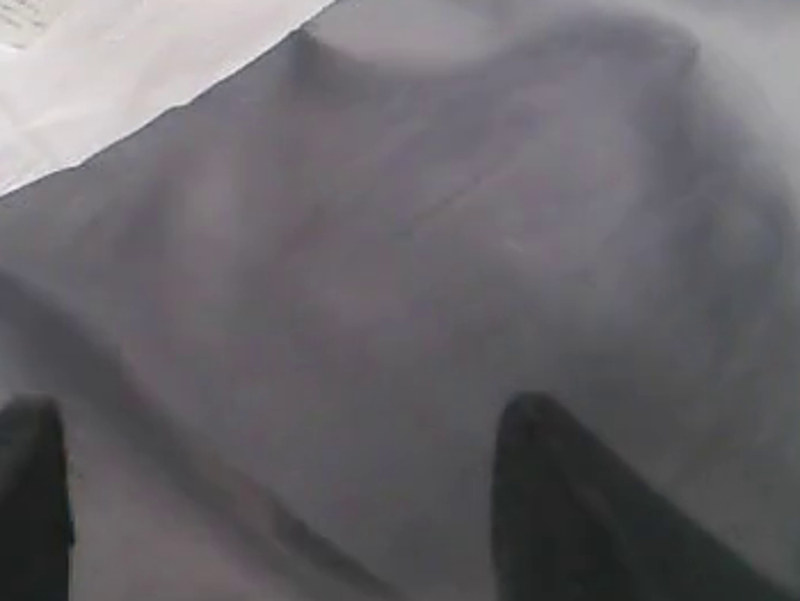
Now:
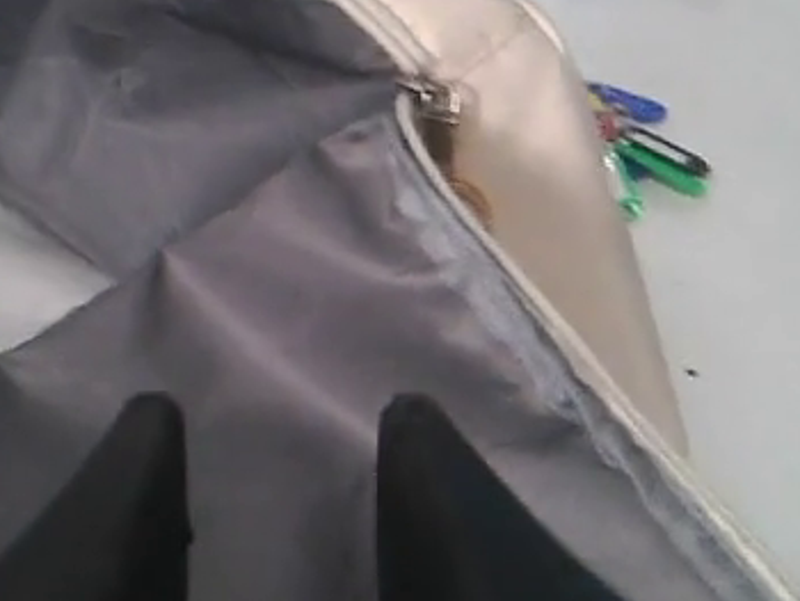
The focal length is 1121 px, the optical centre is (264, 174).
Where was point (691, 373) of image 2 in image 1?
out of view
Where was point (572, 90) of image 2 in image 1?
out of view
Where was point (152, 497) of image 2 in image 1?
on the gripper
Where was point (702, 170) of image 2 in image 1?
out of view
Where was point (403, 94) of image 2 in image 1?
out of view
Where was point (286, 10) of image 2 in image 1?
out of view
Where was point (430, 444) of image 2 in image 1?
on the gripper
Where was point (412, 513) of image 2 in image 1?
on the gripper
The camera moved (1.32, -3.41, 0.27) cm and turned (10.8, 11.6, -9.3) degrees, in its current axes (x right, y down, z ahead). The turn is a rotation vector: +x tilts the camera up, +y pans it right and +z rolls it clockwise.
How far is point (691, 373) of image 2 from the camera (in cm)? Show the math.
Match in image 1: out of view, so can't triangulate
Estimated depth ≈ 45.8 cm
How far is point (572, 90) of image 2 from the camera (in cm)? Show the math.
Match in image 1: out of view, so can't triangulate
Estimated depth ≈ 32.3 cm
